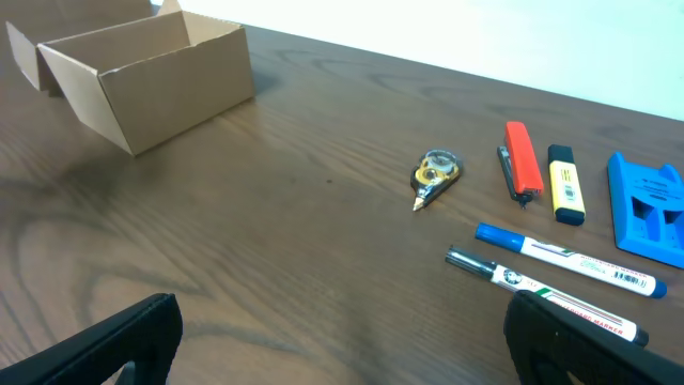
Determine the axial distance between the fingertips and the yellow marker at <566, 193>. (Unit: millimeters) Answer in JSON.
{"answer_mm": 234}
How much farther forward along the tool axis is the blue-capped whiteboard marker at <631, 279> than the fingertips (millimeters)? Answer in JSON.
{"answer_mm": 142}
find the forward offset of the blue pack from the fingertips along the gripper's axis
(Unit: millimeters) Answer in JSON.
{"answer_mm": 224}
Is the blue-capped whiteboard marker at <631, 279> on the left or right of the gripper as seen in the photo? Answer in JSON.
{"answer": "right"}
